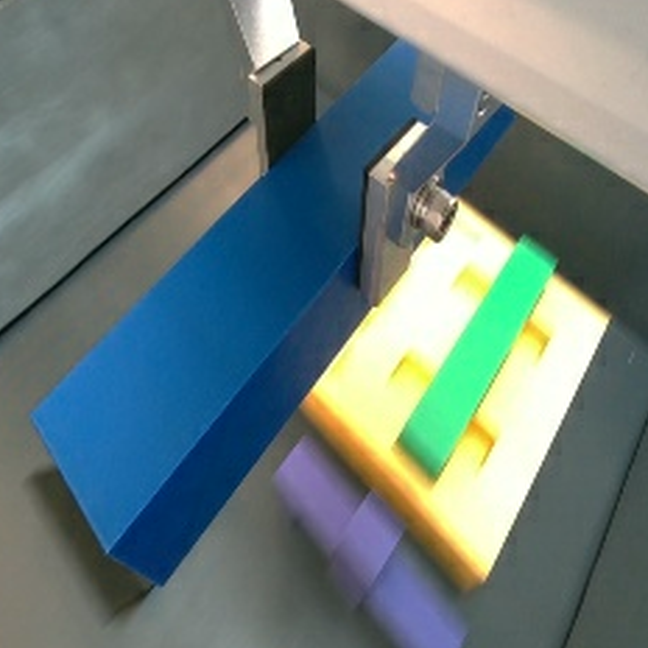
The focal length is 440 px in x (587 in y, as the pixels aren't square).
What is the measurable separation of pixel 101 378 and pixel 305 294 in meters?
0.057

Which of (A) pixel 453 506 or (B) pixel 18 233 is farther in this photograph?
(B) pixel 18 233

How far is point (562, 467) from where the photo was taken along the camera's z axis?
420mm

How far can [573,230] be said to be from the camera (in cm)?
46.7

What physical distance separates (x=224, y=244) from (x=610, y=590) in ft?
1.296

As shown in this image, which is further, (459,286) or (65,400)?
(459,286)

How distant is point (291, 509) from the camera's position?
39.0 centimetres

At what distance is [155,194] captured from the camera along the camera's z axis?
20.66 inches

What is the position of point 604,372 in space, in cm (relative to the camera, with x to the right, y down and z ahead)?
(29.3, 3.8, 46.2)

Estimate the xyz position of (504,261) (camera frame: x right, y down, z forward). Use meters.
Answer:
(0.182, -0.048, 0.447)

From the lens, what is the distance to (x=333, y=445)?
0.417m

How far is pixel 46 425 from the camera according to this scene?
0.353 ft

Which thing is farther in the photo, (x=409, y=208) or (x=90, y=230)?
(x=90, y=230)

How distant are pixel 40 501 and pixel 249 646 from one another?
19.3cm

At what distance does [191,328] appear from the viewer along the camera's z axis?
11.9 centimetres

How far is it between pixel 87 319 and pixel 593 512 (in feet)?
1.709

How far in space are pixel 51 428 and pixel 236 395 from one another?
47 millimetres

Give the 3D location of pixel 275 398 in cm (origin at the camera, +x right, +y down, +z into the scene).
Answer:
(-1.4, 1.6, 12.9)

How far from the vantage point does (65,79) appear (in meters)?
0.468

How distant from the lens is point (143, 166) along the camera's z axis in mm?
516

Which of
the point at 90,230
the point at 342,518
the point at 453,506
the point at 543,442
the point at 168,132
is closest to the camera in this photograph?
the point at 342,518

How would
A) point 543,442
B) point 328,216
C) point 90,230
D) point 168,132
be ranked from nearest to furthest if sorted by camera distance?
point 328,216, point 543,442, point 90,230, point 168,132

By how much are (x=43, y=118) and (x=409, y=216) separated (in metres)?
0.491
